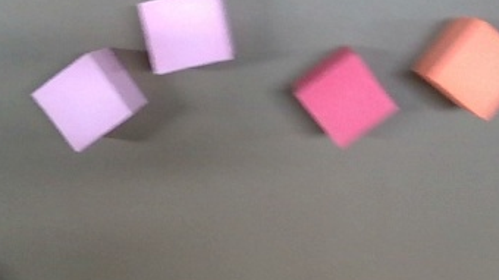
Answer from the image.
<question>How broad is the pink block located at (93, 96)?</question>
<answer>7.4 centimeters</answer>
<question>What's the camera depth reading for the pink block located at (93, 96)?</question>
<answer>46.5 centimeters</answer>
